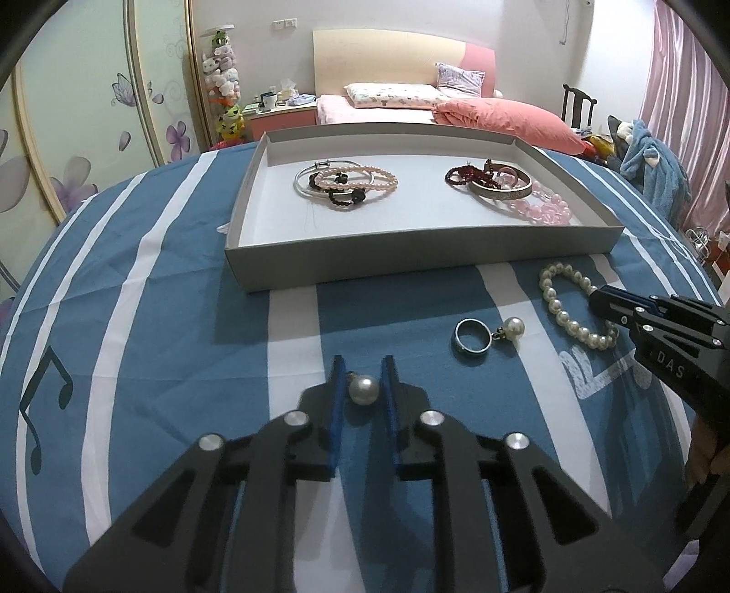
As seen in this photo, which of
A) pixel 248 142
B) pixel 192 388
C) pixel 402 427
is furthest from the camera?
pixel 248 142

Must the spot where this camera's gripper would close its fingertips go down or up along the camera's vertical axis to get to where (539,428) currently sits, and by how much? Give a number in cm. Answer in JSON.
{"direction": "down", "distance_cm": 2.9}

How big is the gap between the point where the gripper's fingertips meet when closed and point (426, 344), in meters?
0.03

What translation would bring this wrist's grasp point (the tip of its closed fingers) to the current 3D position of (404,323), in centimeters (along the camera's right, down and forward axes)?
(2.1, -2.1, 1.3)

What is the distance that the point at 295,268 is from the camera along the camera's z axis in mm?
144

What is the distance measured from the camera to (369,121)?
1.25 metres

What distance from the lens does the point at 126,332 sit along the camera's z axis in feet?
0.43

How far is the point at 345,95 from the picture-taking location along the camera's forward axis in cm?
163.7

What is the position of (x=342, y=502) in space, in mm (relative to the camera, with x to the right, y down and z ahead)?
(-8, 81, 89)

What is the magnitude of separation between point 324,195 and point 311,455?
0.20 meters

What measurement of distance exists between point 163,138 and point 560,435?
5.725ft

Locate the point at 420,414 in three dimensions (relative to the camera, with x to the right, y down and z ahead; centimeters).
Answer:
(1.7, 3.4, 7.6)

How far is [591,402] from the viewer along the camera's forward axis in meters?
0.11

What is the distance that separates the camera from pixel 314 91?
1622 mm

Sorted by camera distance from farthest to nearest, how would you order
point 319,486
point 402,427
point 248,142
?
1. point 248,142
2. point 319,486
3. point 402,427

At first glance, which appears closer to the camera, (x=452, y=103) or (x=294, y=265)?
(x=294, y=265)

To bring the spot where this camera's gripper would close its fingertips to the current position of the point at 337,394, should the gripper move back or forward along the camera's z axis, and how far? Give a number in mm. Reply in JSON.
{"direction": "back", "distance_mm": 40}

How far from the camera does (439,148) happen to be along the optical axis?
28.8 centimetres

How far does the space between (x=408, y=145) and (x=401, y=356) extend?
25.2 centimetres

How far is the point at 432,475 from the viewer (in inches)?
2.44

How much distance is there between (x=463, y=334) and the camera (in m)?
0.14

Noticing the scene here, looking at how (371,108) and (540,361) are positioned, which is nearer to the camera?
(540,361)

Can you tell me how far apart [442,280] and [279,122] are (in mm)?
1848

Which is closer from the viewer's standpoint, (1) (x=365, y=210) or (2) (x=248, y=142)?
(1) (x=365, y=210)

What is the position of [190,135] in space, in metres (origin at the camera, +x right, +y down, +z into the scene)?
(-1.157, -1.081, 1.375)

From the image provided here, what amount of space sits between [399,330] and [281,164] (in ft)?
0.72

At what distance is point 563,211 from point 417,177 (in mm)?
147
